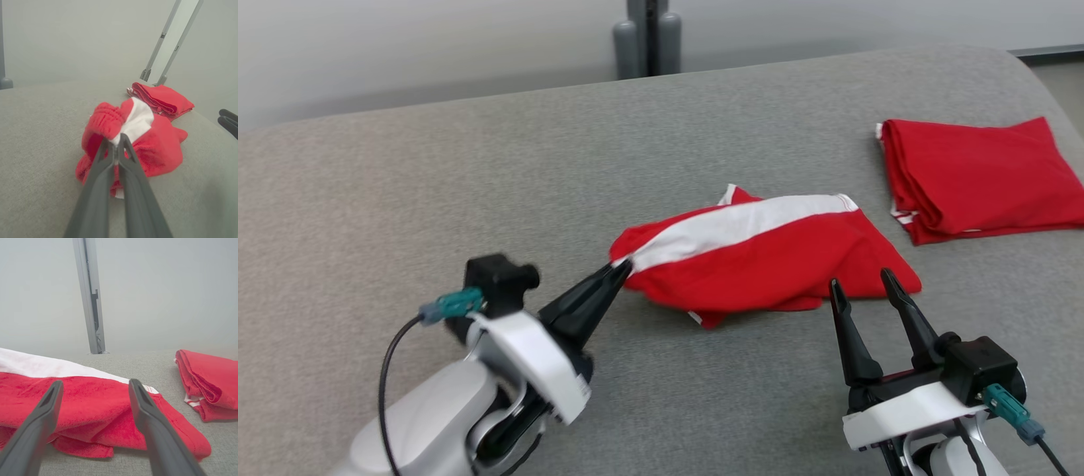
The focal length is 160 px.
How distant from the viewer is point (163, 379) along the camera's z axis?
0.304 m

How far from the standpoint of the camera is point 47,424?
73mm

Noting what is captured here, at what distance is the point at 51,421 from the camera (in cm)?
7.6

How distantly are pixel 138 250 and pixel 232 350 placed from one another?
1.399ft

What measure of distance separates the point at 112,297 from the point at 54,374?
0.535 meters

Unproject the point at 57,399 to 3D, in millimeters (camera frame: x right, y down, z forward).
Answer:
(-34, 24, 85)

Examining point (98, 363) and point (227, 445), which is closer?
point (227, 445)

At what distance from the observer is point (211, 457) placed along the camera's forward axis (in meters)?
0.173

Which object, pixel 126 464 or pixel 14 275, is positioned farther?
pixel 14 275

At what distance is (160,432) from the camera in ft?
0.226

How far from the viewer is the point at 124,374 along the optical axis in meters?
0.319

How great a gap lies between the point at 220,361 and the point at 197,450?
16.8 centimetres

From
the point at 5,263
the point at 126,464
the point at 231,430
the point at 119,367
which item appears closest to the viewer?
the point at 126,464

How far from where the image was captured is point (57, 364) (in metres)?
0.181

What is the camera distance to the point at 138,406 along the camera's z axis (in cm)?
8.3

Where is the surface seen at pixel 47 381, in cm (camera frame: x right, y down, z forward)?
(-7.9, 2.7, 17.0)

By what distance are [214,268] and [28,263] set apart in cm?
65.1

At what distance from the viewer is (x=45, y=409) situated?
74 mm

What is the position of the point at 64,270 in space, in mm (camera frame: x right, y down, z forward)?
(-200, -317, 596)

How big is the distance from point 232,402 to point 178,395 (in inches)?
2.88

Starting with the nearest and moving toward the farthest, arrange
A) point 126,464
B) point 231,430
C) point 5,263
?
point 126,464 → point 231,430 → point 5,263

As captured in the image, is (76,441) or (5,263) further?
(5,263)

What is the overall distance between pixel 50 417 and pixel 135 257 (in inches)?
25.24
